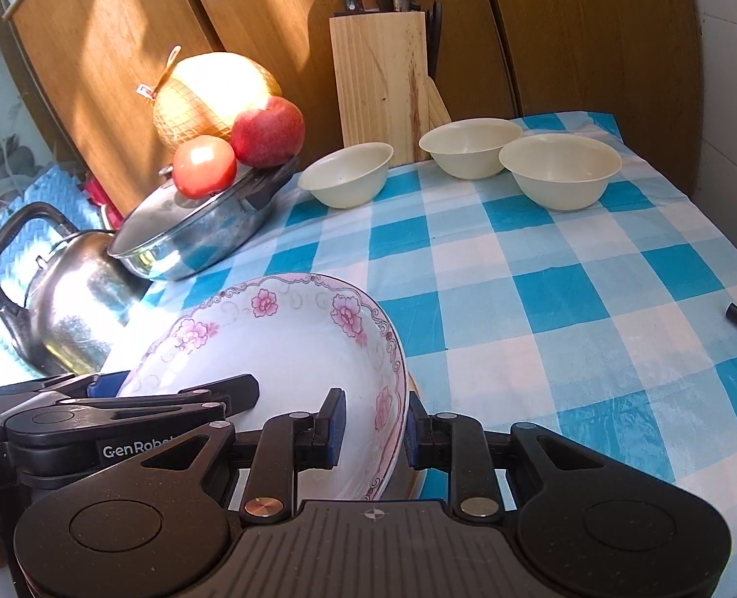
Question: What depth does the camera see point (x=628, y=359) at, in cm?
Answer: ~17.1 centimetres

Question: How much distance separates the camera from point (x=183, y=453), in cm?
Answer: ~7.4 centimetres

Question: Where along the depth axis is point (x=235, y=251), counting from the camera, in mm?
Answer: ~421 millimetres

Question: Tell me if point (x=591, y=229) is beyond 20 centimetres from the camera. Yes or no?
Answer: yes

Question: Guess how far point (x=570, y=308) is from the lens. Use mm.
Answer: ~211 millimetres

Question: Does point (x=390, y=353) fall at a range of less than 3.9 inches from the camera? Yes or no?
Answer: no

